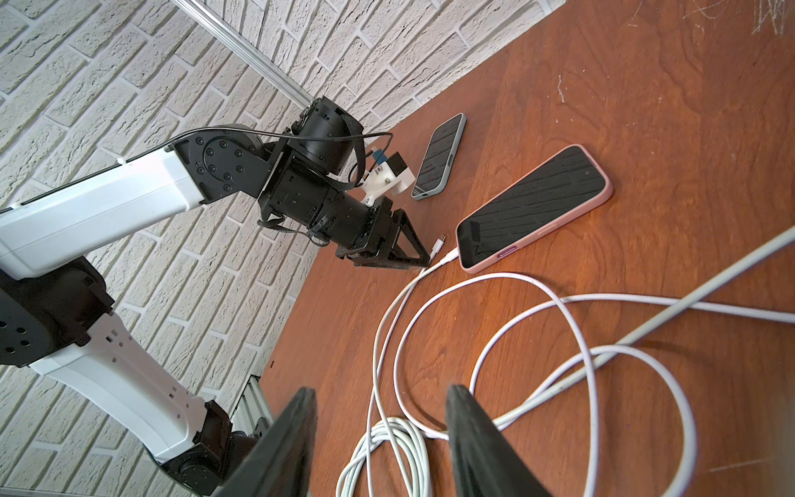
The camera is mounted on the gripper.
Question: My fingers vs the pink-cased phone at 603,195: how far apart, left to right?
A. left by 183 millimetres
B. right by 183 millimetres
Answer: B

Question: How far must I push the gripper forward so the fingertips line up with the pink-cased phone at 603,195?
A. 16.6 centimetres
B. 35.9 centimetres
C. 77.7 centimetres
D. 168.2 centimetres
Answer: A

